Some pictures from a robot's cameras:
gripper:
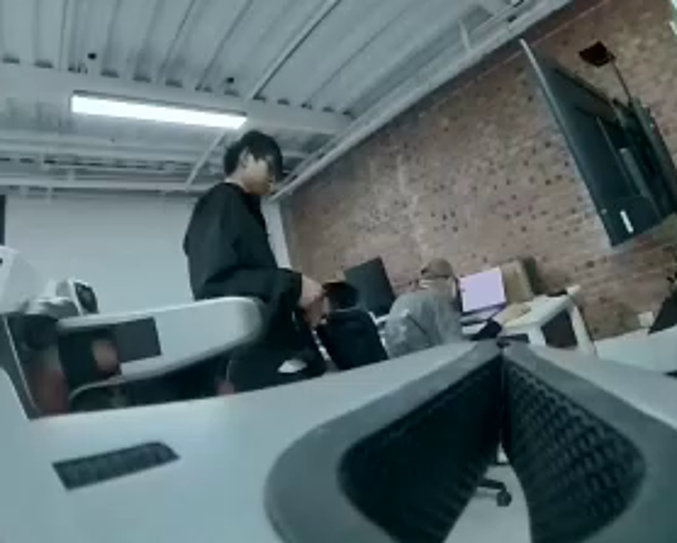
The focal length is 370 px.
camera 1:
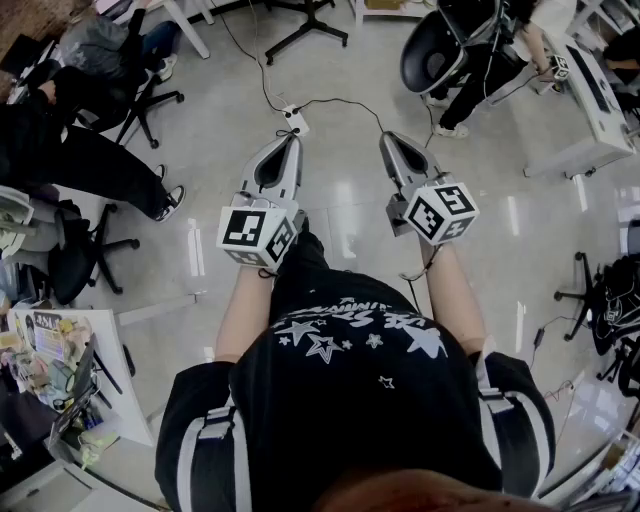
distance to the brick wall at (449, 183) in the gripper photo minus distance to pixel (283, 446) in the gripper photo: 2.57 metres.
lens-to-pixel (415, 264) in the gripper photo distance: 3.12 metres.
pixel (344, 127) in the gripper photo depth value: 3.68 metres.
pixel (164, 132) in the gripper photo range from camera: 3.47 metres.
